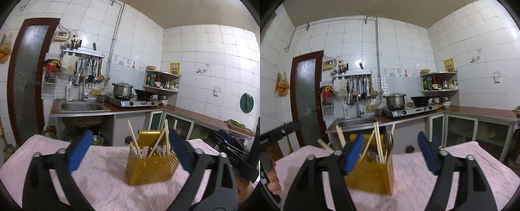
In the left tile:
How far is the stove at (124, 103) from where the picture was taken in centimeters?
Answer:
Approx. 112.0 cm.
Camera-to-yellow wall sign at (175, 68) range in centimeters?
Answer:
Approx. 195.0 cm.
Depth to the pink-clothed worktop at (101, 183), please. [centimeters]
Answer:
Approx. 21.7 cm.
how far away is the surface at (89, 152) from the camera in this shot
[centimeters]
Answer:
Approx. 35.7 cm.
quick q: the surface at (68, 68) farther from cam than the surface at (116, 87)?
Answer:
No.
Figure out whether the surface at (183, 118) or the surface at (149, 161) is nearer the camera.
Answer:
The surface at (149, 161).
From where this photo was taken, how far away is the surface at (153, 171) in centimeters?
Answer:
Approx. 22.9 cm.
